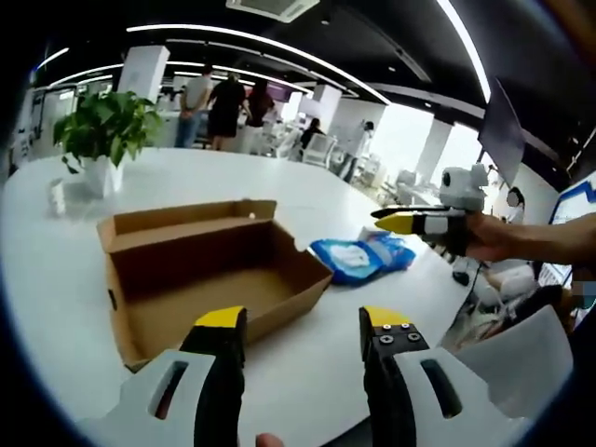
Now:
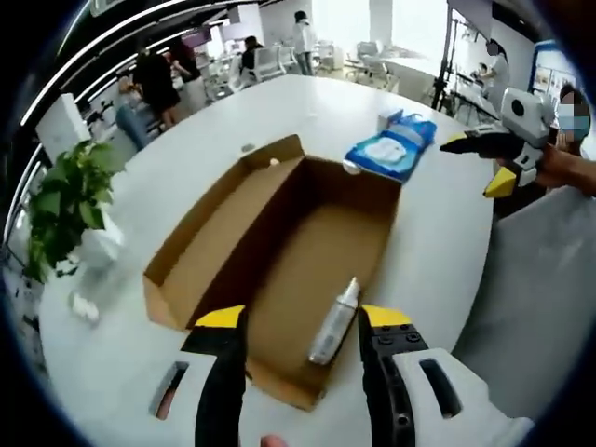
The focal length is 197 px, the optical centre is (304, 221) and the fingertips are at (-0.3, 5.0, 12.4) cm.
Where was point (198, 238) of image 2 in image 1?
[163, 229]
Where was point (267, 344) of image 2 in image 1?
[146, 319]
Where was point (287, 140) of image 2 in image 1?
[267, 202]
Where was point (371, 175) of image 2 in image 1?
[310, 256]
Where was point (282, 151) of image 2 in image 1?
[261, 210]
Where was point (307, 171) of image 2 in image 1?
[267, 232]
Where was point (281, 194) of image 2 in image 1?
[236, 233]
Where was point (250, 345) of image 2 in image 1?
[136, 312]
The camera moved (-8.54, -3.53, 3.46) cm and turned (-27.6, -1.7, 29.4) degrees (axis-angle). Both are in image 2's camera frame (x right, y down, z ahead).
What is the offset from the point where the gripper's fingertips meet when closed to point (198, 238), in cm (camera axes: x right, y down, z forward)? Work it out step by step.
Same point in image 1: (163, 229)
Lens distortion: too large to triangulate
Depth ≈ 28.8 cm
Right of the camera ≈ -17.3 cm
Down from the camera ≈ 2.8 cm
From the fingertips = (right, down, depth) − fingertips = (-17.3, 2.8, 28.8) − (-0.3, 5.0, 12.4) = (-17.0, -2.2, 16.4) cm
Would closing now pinch that exact spot? no
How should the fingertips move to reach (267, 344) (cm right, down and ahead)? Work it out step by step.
Same point in image 1: (146, 319)
Lens distortion: too large to triangulate
Depth ≈ 21.8 cm
Right of the camera ≈ -4.8 cm
Down from the camera ≈ 16.0 cm
From the fingertips = (right, down, depth) − fingertips = (-4.8, 16.0, 21.8) − (-0.3, 5.0, 12.4) = (-4.5, 11.0, 9.4) cm
Would closing now pinch that exact spot? no
